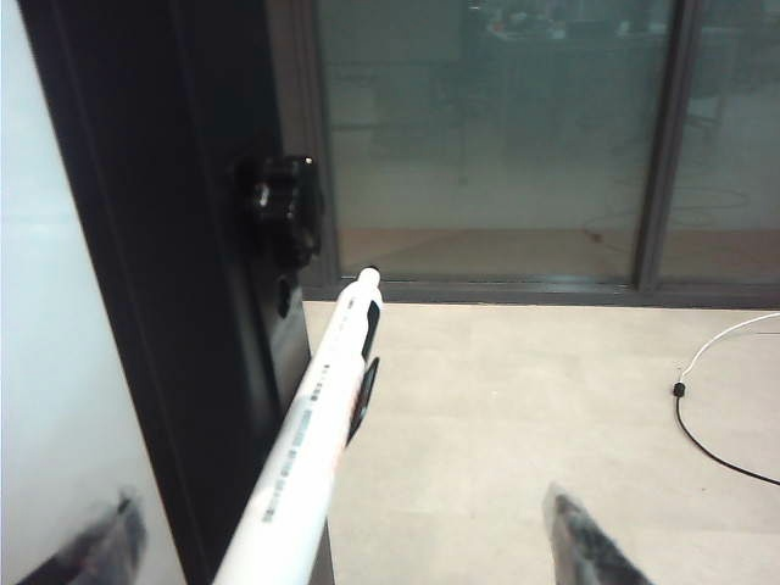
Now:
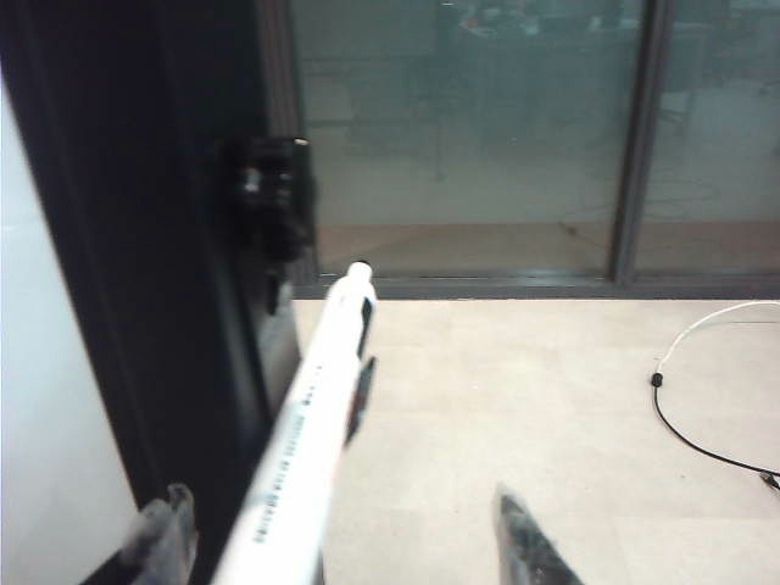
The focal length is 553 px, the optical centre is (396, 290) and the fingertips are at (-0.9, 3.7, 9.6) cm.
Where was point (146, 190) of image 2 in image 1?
[171, 204]
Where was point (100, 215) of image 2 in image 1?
[130, 223]
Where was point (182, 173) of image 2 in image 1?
[201, 190]
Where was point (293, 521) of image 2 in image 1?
[298, 504]
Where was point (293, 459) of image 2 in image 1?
[300, 449]
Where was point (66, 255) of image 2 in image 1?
[97, 257]
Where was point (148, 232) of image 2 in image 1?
[171, 240]
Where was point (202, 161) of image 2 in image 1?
[220, 178]
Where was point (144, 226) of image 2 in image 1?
[168, 235]
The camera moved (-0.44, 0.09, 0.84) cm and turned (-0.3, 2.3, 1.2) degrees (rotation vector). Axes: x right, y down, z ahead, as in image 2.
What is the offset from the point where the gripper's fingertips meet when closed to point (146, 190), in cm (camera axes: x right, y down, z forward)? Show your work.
Same point in image 1: (171, 204)
Lens distortion: small
Corrected for the turn = (171, 204) rotated by (0.3, -2.3, -1.2) degrees = (143, 205)
Disparity in y = 205 - 190 = 15 px
Pixels from centre = 205 - 290 = -85 px
Depth = (focal length · move down - pixels from centre · move ahead) / disparity = (553 · 0.09 - (-85) · 0.84) / 15 = (49.77 - (-71.4)) / 15 = 121.17 / 15 = 8.1 cm
Right of the camera = (x - centre x) · depth / focal length = (146 - 396) · 8.1 / 553 = -3.7 cm
Down from the camera = (y - centre y) · depth / focal length = (190 - 290) · 8.1 / 553 = -1.5 cm
Offset = (right, down, depth) - fingertips = (-3.7, -1.5, 8.1) - (-0.9, 3.7, 9.6) = (-2.8, -5.2, -1.5) cm
Between the fingers? no
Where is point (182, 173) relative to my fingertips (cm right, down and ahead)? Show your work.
Same point in image 1: (201, 190)
Lens distortion: small
Corrected for the turn = (201, 190) rotated by (0.3, -2.3, -1.2) degrees = (173, 190)
Disparity in y = 190 - 173 = 17 px
Pixels from centre = 190 - 290 = -100 px
Depth = (focal length · move down - pixels from centre · move ahead) / disparity = (553 · 0.09 - (-100) · 0.84) / 17 = (49.77 - (-84)) / 17 = 133.77 / 17 = 7.9 cm
Right of the camera = (x - centre x) · depth / focal length = (182 - 396) · 7.9 / 553 = -3.1 cm
Down from the camera = (y - centre y) · depth / focal length = (173 - 290) · 7.9 / 553 = -1.7 cm
Offset = (right, down, depth) - fingertips = (-3.1, -1.7, 7.9) - (-0.9, 3.7, 9.6) = (-2.2, -5.4, -1.7) cm
Between the fingers? no
